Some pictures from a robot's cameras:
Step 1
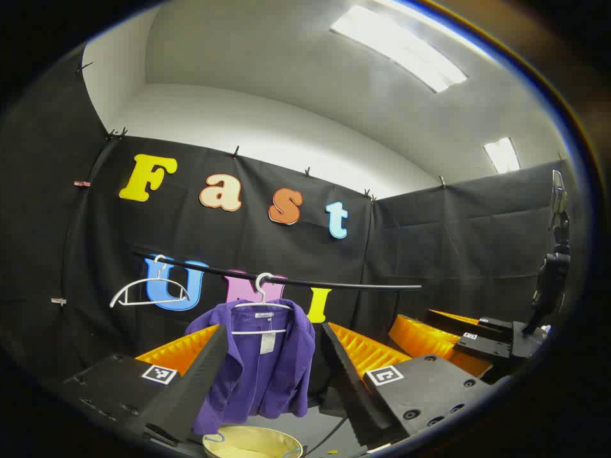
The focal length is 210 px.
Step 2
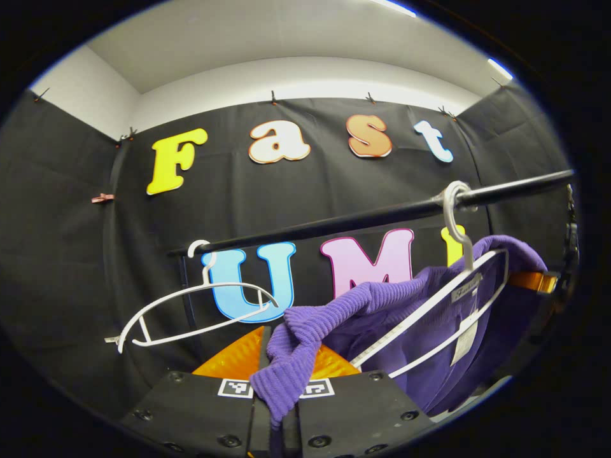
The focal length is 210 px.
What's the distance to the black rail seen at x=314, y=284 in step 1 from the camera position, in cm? Approximately 51.2 cm.
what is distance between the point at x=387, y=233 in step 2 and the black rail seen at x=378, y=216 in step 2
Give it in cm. Approximately 55.4 cm.
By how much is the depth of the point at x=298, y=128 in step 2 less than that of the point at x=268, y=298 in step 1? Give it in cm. 29.3 cm.
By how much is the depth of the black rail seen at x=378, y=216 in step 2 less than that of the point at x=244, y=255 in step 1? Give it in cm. 84.2 cm.
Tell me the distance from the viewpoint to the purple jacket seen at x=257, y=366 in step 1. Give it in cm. Approximately 48.9 cm.
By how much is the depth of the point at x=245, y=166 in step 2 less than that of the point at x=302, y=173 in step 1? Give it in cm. 64.3 cm.
